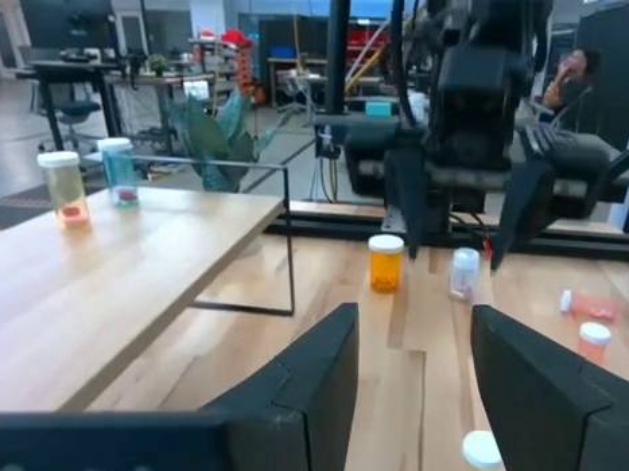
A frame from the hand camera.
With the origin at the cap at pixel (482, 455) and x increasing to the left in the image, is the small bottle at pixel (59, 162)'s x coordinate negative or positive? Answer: Positive.
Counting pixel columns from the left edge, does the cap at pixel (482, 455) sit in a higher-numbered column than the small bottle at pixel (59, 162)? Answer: Yes.
